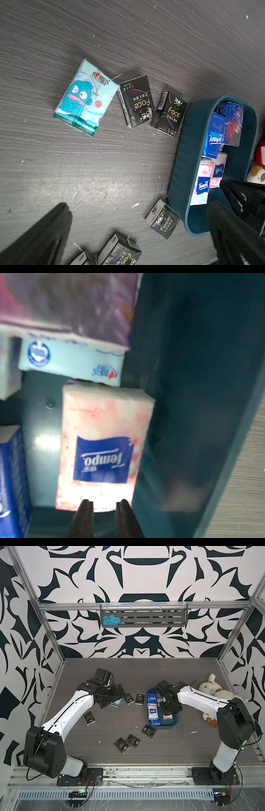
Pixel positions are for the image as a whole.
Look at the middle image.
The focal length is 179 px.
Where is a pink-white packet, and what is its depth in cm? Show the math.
Pixel: (103, 443)
Edges: (61, 444), (141, 454)
Span in pixels = √((141 - 61)² + (454 - 444)²) = 81 px
Actual span ≈ 4.4 cm
Distance = focal length × actual span / span in pixels = 179 × 4.4 / 81 = 9.7 cm
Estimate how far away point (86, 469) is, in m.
0.095
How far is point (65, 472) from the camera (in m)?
0.095
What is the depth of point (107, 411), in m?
0.089
